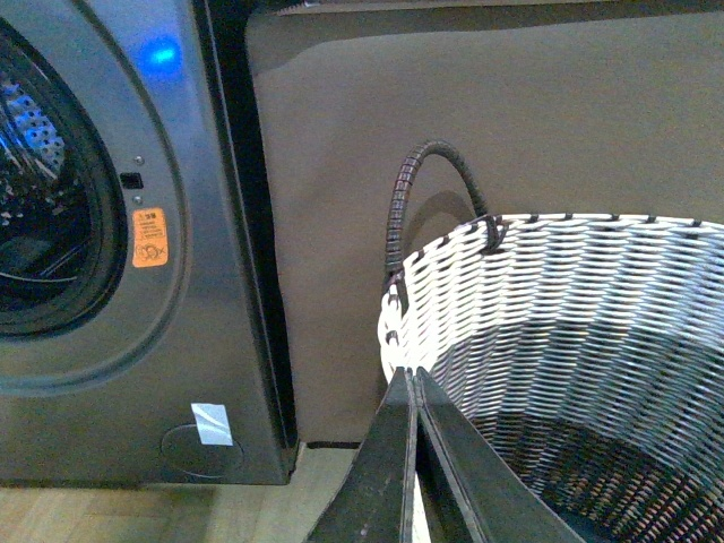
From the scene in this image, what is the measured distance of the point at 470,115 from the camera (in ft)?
1.247

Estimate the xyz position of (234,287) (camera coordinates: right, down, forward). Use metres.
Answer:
(-0.132, 0.011, 0.466)

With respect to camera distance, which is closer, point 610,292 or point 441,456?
point 441,456

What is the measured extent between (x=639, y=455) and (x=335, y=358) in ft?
1.232

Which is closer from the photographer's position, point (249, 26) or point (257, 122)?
point (249, 26)

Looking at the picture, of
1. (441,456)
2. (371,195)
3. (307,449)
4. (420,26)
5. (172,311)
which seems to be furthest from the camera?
(307,449)

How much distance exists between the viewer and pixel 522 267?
0.430 meters

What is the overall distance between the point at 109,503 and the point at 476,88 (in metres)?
0.748

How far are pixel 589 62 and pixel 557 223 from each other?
0.134 m

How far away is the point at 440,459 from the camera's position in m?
0.069

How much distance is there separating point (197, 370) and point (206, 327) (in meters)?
0.068

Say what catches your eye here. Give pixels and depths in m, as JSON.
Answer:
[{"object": "woven basket", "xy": [543, 294], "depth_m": 0.450}]

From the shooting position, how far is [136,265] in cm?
45.9

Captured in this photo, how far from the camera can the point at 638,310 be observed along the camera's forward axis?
0.456m

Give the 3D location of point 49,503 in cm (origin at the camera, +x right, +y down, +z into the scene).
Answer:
(-47.2, 34.2, 67.3)

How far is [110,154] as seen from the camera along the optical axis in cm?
40.0

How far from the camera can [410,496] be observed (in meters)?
0.064

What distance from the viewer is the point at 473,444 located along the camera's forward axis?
72 mm
